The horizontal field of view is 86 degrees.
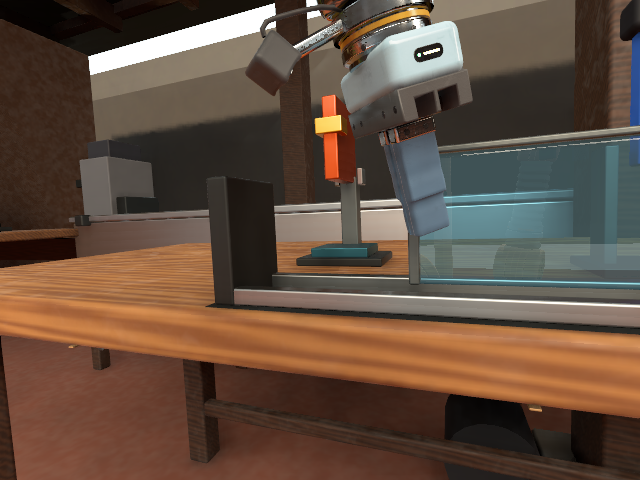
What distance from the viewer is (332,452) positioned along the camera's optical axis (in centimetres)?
126.3

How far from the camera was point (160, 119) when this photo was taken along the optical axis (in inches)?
237.05

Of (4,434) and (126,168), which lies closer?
(4,434)

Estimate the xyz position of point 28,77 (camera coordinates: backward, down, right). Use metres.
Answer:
(-3.223, -1.513, -2.714)

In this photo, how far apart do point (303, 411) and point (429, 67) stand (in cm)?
159.1

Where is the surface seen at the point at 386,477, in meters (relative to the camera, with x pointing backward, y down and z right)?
(-1.133, 0.777, 0.218)

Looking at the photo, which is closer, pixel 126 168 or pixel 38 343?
pixel 126 168

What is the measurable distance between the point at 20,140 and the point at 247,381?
315.8cm

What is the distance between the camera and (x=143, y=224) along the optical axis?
68.74 inches

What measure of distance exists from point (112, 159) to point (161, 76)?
5.392 meters

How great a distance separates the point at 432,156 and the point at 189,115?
633.1 cm

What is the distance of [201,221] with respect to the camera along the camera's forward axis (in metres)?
1.621

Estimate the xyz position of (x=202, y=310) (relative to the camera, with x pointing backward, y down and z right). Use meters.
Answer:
(-0.342, 0.070, -0.116)

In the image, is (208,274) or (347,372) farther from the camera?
(208,274)

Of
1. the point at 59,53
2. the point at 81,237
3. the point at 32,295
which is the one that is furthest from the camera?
the point at 59,53

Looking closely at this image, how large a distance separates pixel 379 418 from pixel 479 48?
4499 mm

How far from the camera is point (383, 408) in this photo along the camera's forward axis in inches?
60.25

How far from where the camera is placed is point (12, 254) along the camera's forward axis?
2.337 meters

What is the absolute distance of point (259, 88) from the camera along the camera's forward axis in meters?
5.314

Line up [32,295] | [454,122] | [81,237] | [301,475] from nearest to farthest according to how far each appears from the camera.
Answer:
[32,295], [301,475], [81,237], [454,122]

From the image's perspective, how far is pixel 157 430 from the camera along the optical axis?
144.3 cm

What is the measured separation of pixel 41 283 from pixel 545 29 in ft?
17.162

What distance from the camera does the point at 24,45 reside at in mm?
3196
